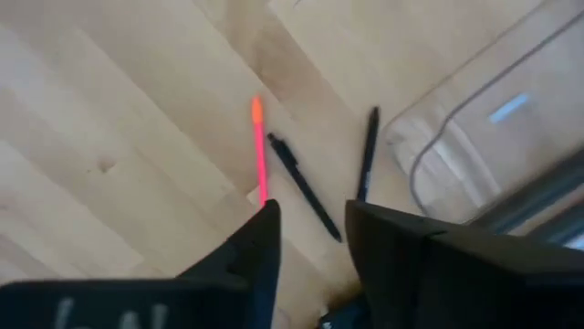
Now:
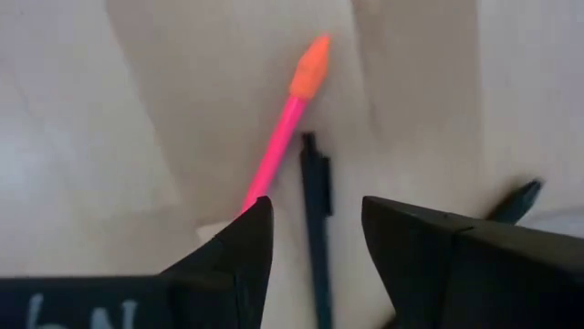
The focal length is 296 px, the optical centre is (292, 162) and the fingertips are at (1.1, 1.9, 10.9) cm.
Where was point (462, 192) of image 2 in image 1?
[345, 127]
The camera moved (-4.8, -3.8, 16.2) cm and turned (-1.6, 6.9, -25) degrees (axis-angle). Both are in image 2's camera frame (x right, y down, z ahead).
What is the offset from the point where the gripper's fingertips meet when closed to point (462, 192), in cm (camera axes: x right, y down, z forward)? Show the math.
Same point in image 1: (345, 127)
Lens distortion: small
Without the rotation = (345, 127) rotated by (1.6, -6.9, 25) degrees = (321, 137)
Shift in x = 321 − 462 = -141 px
Pixels from centre = 321 − 292 = 29 px
Depth = (focal length × move right − pixels from centre × move ahead) / shift = (296 × (-4.8) − 29 × 16.2) / (-141) = (-1420.8 − 469.8) / (-141) = -1890.6 / (-141) = 13.4 cm
Right of the camera = (x − centre x) × depth / focal length = (462 − 292) × 13.4 / 296 = 7.7 cm
Down from the camera = (y − centre y) × depth / focal length = (192 − 162) × 13.4 / 296 = 1.4 cm
Offset = (right, down, depth) − fingertips = (7.7, 1.4, 13.4) − (1.1, 1.9, 10.9) = (6.6, -0.5, 2.5) cm
Is that point where the fingertips would close? no
